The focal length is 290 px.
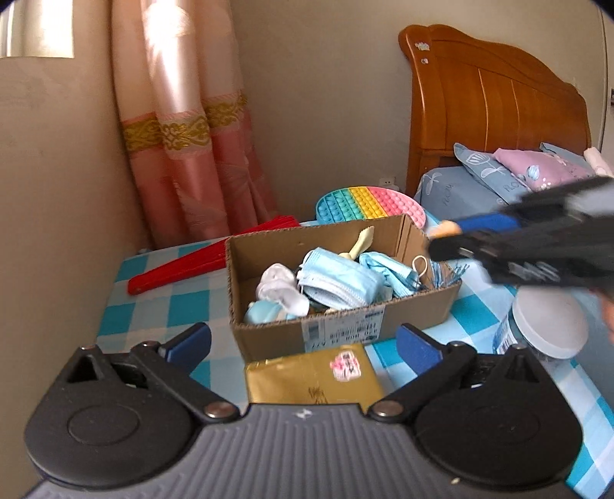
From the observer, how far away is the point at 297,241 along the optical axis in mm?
347

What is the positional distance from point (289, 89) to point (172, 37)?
707 millimetres

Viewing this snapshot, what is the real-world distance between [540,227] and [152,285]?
16.87 inches

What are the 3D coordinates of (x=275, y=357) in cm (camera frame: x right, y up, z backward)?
(-2.7, -9.3, -25.8)

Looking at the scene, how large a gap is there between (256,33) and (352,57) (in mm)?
376

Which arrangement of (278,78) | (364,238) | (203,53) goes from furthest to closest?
1. (278,78)
2. (203,53)
3. (364,238)

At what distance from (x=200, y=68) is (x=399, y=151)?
0.988 m

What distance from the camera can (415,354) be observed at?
0.112 meters

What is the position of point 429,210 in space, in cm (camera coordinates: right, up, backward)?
(49.0, 18.4, -102.5)

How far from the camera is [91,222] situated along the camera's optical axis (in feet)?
1.101

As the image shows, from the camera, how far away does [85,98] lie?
0.964 feet

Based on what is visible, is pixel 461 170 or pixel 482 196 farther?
pixel 461 170

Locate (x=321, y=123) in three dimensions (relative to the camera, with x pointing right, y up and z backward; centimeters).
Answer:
(7.1, 53.1, -103.9)

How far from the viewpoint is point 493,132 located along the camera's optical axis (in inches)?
39.35

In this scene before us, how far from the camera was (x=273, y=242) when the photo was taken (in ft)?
1.119

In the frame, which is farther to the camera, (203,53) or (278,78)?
(278,78)

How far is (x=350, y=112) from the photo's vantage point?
3.391 feet

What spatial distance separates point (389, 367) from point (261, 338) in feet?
0.425

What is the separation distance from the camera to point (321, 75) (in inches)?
36.40

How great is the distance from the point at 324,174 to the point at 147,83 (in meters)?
0.867

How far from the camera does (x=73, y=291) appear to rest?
0.875 feet

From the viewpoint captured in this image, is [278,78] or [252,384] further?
[278,78]

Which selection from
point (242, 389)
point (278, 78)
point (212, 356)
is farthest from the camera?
point (278, 78)
